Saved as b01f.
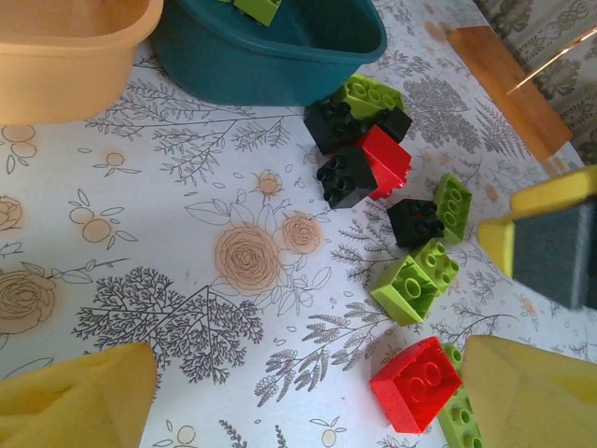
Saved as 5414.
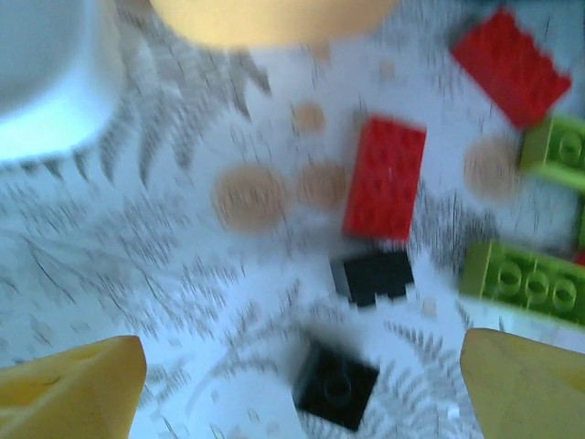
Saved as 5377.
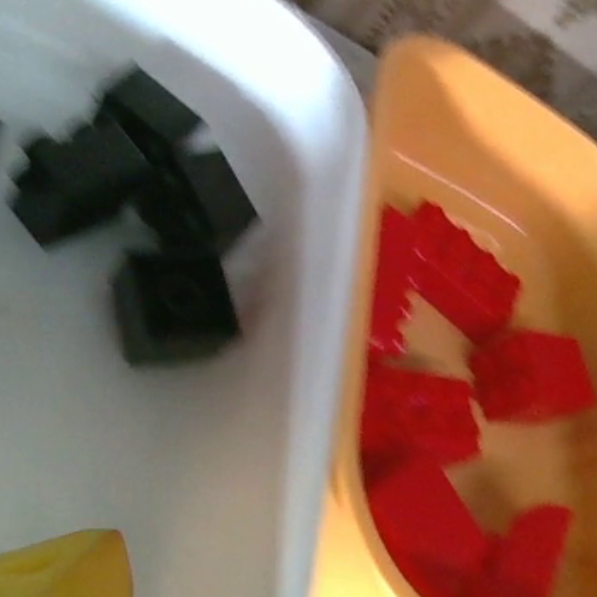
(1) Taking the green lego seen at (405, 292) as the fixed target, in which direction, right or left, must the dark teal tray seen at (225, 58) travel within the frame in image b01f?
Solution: Right.
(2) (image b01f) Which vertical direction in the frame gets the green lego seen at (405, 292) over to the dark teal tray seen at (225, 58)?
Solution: Up.
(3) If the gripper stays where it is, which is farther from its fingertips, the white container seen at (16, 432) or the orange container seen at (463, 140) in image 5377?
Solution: The orange container.
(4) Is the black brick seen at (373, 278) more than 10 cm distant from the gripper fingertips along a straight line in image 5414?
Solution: No.
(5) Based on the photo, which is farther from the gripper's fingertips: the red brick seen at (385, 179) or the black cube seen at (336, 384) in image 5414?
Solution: The red brick.
